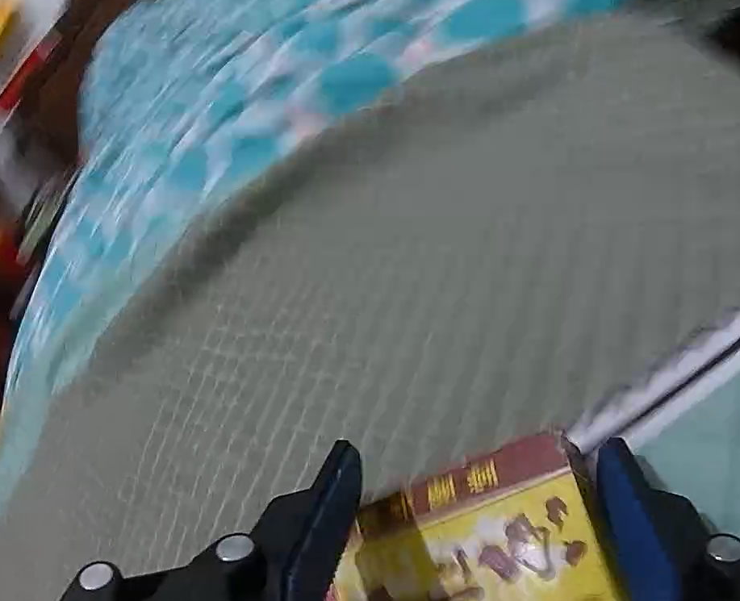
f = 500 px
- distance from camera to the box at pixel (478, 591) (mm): 91
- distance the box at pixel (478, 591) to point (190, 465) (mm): 162
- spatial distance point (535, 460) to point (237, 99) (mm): 416
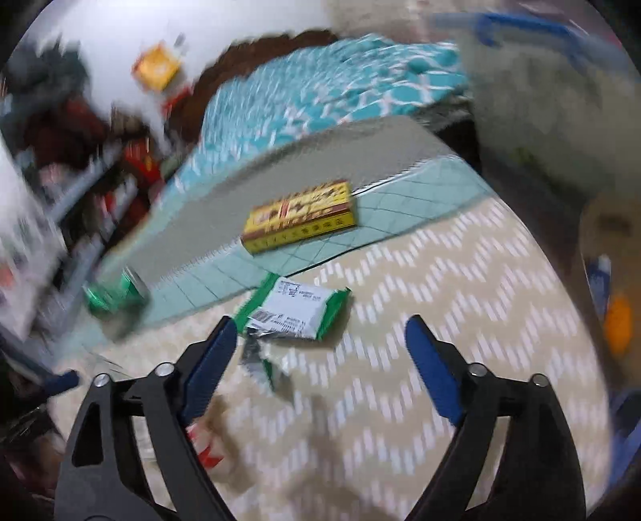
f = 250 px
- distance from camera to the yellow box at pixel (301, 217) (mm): 245
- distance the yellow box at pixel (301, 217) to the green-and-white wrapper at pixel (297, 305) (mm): 94
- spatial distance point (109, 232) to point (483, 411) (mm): 1878
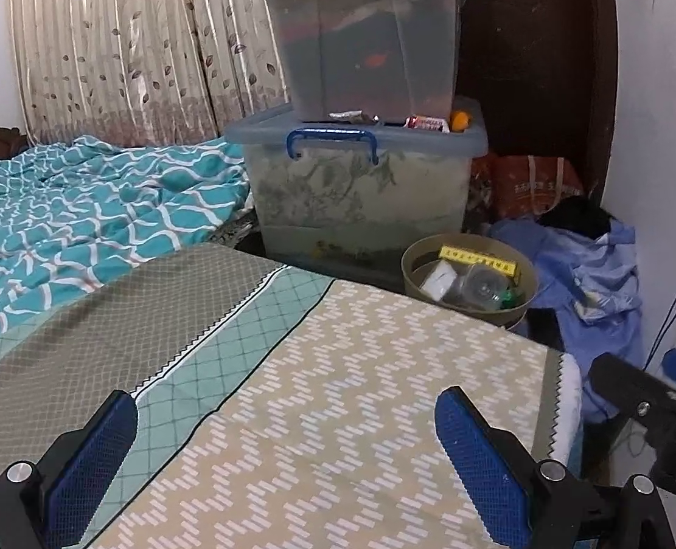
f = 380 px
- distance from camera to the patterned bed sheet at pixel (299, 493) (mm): 248
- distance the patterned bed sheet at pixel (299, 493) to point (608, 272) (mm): 886
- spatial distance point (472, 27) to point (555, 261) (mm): 942
